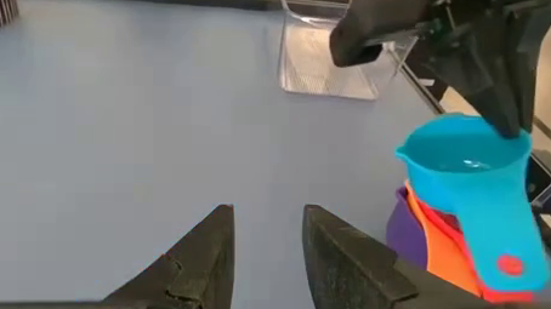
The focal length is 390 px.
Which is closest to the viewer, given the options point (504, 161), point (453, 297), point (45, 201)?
point (453, 297)

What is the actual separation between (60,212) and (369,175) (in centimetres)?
28.2

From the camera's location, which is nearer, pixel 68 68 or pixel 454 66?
pixel 454 66

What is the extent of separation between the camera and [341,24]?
0.799 feet

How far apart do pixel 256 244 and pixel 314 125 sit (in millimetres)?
178

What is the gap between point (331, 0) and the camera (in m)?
0.67

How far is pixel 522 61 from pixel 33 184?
14.18 inches

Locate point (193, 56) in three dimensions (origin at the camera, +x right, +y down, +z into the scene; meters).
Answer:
(-0.108, -0.128, 0.505)

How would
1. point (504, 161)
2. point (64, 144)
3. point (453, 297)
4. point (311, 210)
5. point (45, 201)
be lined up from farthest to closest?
point (64, 144) → point (45, 201) → point (504, 161) → point (311, 210) → point (453, 297)

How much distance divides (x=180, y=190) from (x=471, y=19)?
0.801 feet

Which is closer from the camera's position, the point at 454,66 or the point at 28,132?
the point at 454,66

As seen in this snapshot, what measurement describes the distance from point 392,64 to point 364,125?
0.262 ft

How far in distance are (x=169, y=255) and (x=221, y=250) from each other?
0.01 m

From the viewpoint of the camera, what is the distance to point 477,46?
251 millimetres

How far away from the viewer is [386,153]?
16.97 inches

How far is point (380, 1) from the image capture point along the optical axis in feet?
0.80

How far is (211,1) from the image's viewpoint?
63.4 centimetres

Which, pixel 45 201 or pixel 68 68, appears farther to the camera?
pixel 68 68

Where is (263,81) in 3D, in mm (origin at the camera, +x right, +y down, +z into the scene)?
(-16, -90, 491)

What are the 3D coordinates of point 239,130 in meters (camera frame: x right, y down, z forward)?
(-0.039, -0.025, 0.411)

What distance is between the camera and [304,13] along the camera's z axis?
67.8cm

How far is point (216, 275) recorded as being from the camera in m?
0.07

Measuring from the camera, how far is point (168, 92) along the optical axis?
43.6cm
